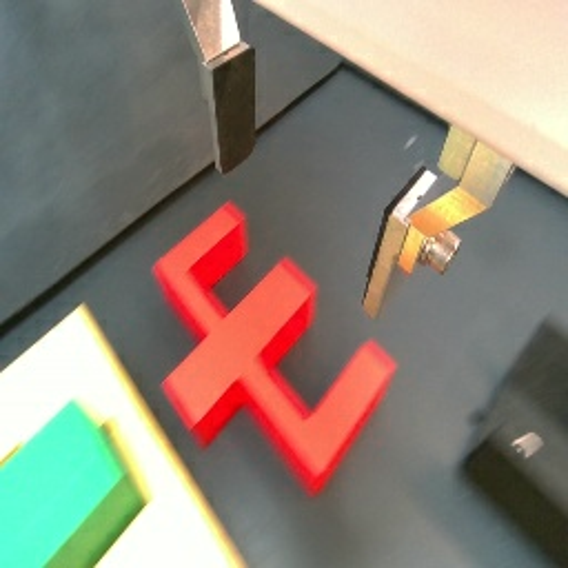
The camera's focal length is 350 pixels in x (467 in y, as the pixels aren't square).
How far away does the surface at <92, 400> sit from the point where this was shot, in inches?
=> 7
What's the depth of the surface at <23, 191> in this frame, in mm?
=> 256
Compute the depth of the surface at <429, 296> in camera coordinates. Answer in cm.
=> 27
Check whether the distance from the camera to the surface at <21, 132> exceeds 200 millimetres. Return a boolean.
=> true
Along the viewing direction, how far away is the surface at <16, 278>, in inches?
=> 10
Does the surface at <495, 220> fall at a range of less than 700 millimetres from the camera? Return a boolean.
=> true
